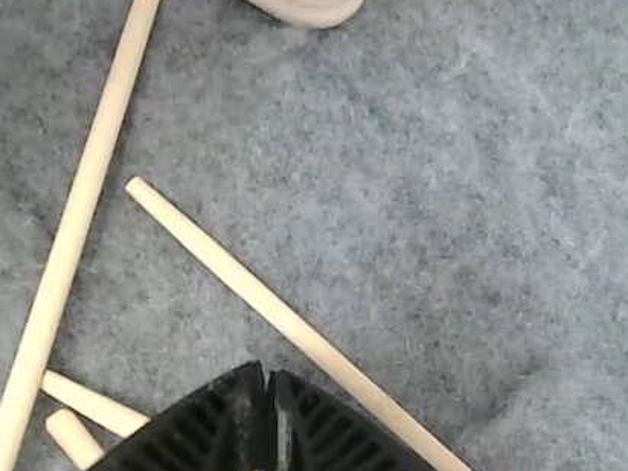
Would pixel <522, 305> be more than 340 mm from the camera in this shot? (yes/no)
No.
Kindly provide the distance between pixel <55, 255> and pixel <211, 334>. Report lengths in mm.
Approx. 37 mm.
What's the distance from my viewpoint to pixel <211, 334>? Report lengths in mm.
Approx. 154 mm.
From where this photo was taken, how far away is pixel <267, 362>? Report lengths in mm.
Approx. 157 mm.
